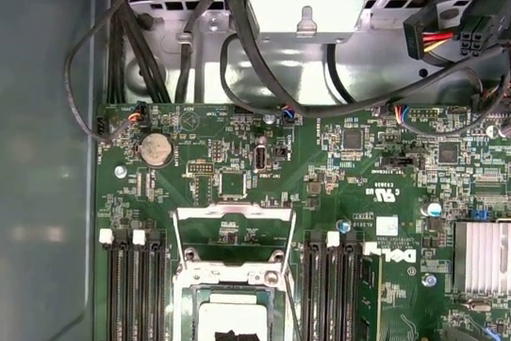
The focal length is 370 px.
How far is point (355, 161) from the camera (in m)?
0.232
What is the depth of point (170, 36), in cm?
25.6
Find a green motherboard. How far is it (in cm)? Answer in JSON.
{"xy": [365, 201], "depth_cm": 23.1}
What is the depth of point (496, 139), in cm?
22.5
